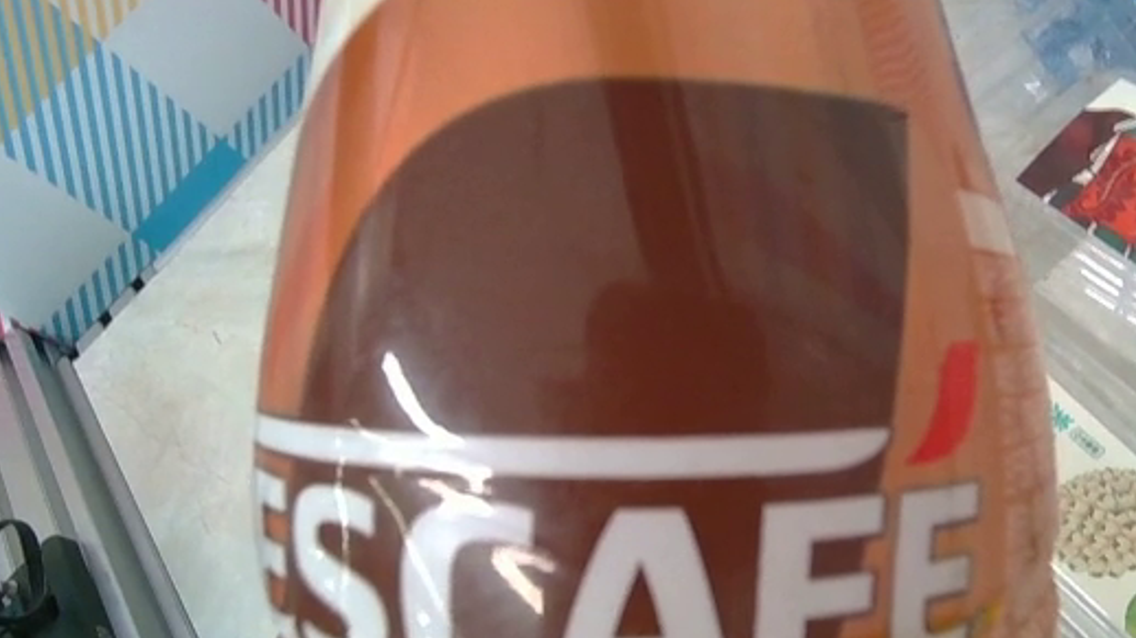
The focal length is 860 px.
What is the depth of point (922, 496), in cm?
5.3
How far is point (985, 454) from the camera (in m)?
0.06
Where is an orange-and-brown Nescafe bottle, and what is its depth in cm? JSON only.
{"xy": [656, 461], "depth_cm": 4.8}
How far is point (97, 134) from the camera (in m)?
0.53
